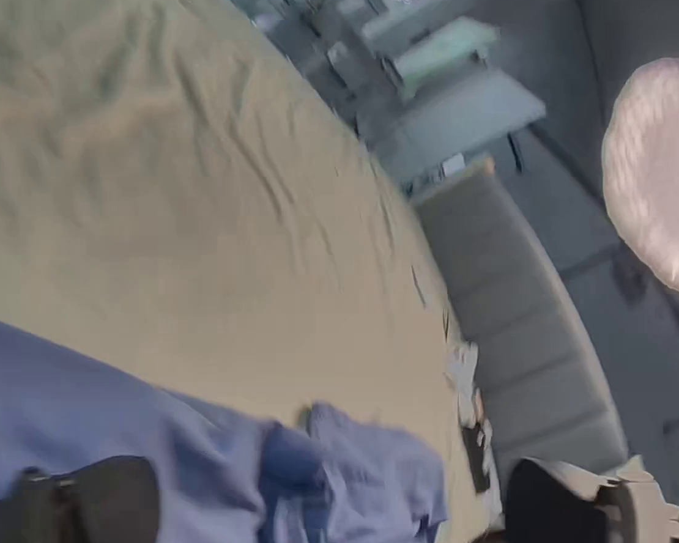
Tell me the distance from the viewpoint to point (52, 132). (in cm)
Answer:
Roughly 17.0 centimeters
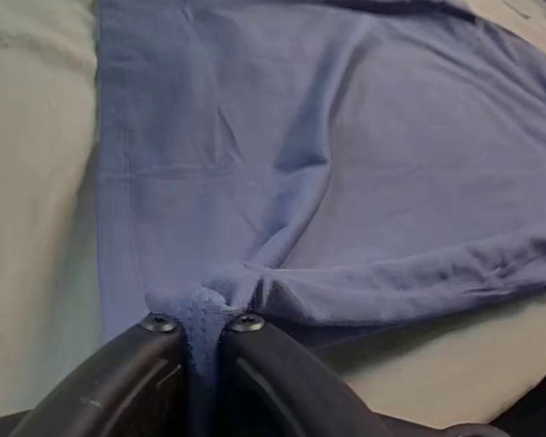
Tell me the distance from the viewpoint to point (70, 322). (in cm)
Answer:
Roughly 17.7 centimeters
